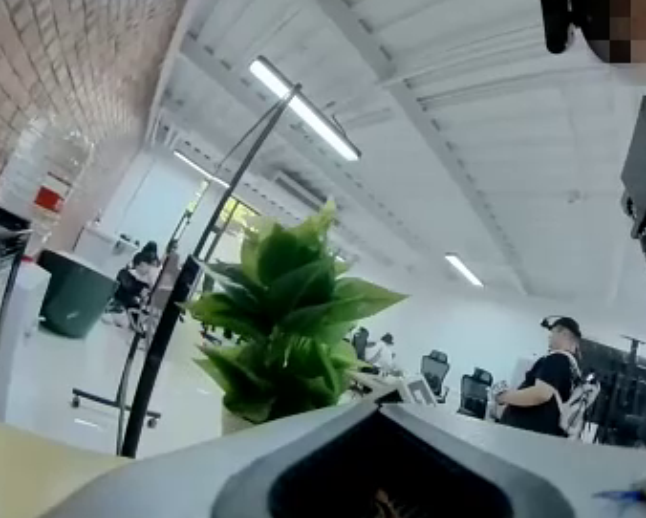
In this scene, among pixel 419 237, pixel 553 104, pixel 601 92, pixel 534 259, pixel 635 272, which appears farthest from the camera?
pixel 419 237

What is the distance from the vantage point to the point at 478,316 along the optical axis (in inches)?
158.07

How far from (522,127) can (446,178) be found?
2.953 ft

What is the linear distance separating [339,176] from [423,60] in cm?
215.4

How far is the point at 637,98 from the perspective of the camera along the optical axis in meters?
0.893

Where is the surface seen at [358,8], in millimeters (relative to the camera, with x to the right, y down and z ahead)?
(134, -1663, 1558)

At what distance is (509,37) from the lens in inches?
45.06

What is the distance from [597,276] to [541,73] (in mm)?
3253

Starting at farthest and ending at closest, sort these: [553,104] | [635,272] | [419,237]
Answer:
[419,237]
[635,272]
[553,104]

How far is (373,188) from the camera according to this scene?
12.447ft

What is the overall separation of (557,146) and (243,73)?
3099mm

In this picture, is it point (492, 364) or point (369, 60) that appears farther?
point (492, 364)

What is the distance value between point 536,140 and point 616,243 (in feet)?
4.640

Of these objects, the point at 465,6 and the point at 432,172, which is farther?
the point at 432,172

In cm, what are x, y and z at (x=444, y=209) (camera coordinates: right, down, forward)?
(150.6, -64.0, 336.2)

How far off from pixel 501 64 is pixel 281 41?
178.4 centimetres

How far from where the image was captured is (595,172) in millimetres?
1575

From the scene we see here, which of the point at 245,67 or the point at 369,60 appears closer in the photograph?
the point at 369,60

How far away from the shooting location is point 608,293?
268.4 centimetres

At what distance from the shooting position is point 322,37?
1939mm

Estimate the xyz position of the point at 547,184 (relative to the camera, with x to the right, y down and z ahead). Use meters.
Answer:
(1.999, -0.702, 2.038)

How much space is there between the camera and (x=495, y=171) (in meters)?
2.298

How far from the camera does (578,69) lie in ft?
3.446
